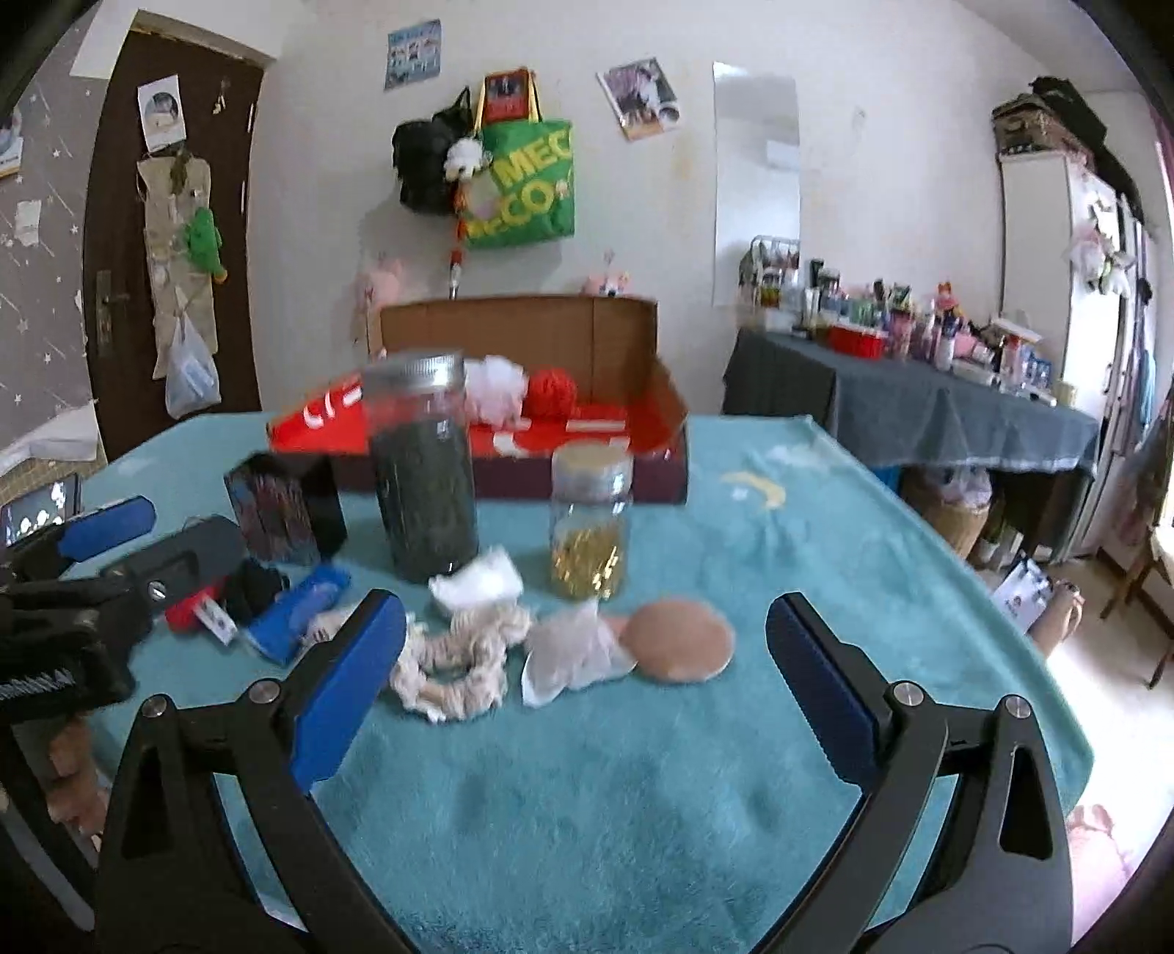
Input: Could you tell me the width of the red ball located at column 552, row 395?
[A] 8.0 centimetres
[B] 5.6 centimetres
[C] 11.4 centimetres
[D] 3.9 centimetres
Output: [B] 5.6 centimetres
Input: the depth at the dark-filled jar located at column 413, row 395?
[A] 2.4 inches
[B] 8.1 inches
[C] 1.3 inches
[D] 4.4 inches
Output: [B] 8.1 inches
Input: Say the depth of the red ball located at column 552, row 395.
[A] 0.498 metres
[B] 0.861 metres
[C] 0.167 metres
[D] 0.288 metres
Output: [A] 0.498 metres
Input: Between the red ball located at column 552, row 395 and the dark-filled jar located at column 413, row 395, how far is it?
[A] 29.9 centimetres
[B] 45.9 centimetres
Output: [A] 29.9 centimetres
